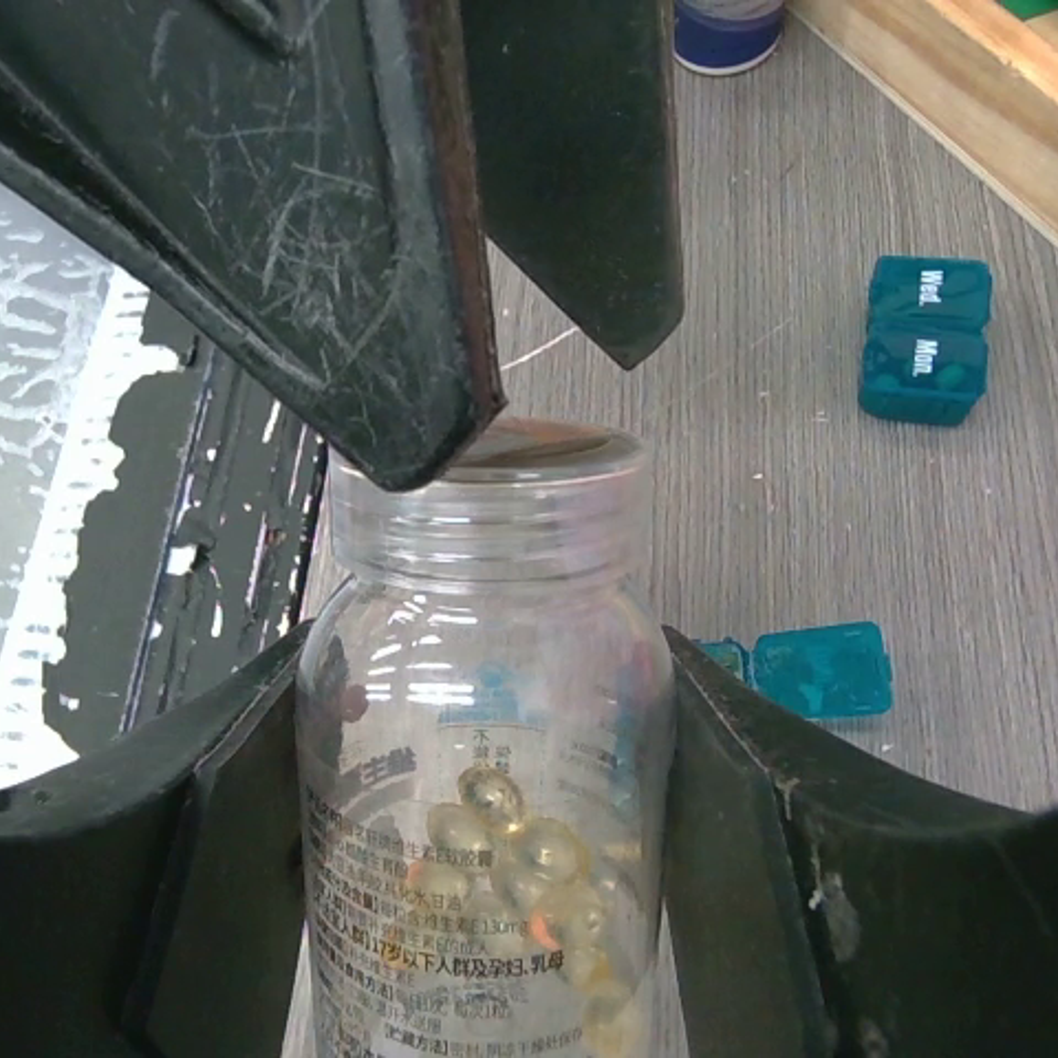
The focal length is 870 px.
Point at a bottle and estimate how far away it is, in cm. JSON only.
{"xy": [483, 684], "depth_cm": 9.7}
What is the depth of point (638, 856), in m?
0.109
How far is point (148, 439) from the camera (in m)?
0.382
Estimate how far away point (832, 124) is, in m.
0.368
